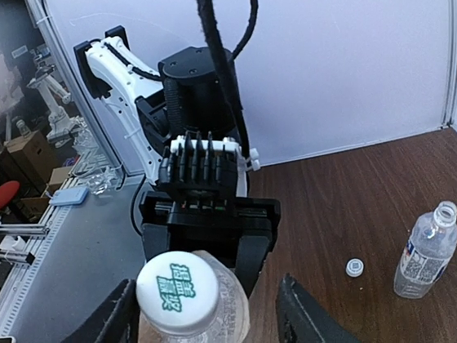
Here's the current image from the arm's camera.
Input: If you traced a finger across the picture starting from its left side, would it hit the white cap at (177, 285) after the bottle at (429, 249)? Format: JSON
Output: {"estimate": "no"}
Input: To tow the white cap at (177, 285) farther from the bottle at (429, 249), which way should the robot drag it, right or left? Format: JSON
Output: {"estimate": "left"}
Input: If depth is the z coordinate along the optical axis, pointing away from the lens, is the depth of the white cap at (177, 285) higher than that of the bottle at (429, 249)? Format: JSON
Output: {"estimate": "no"}
